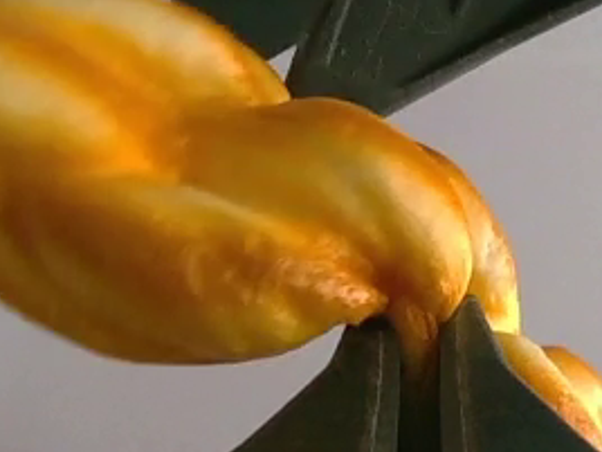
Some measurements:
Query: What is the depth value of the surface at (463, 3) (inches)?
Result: 5.8
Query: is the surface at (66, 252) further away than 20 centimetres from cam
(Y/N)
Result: N
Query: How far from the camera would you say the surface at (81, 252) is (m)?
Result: 0.108
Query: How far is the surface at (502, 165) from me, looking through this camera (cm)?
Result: 67.6
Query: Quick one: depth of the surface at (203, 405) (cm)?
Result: 66.8
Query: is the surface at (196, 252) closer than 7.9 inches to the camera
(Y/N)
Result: Y
